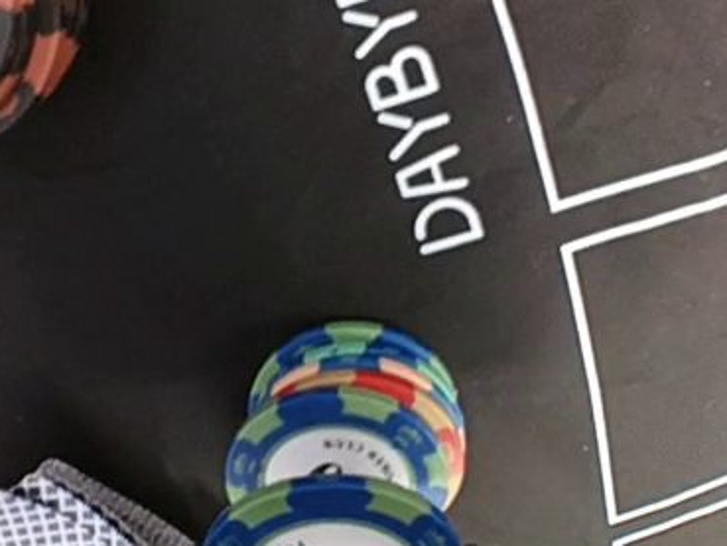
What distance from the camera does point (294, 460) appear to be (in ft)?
0.357

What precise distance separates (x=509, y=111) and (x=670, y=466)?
0.086 meters

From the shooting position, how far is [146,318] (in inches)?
4.73

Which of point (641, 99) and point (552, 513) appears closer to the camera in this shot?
point (641, 99)

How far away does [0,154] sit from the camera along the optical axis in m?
0.108

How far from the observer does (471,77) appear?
0.340ft

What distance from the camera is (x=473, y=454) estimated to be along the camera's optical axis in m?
0.131

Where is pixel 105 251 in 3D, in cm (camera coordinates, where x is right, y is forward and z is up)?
(-4.7, 11.5, 0.4)

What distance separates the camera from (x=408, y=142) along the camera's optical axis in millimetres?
108

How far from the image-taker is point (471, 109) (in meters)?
0.106

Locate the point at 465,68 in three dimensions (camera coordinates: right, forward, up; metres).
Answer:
(0.017, 0.103, 0.033)

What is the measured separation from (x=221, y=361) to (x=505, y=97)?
70 millimetres

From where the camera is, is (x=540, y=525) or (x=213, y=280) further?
(x=540, y=525)

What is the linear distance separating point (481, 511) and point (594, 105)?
0.281 ft

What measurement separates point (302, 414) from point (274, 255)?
0.091 ft

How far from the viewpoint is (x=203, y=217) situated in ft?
0.370

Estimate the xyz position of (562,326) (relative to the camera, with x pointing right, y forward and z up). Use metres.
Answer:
(0.037, 0.120, -0.010)

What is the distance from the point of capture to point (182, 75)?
0.103 meters

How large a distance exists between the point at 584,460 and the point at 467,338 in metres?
0.040

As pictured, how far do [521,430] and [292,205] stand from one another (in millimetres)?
63

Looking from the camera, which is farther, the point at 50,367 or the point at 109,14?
the point at 50,367
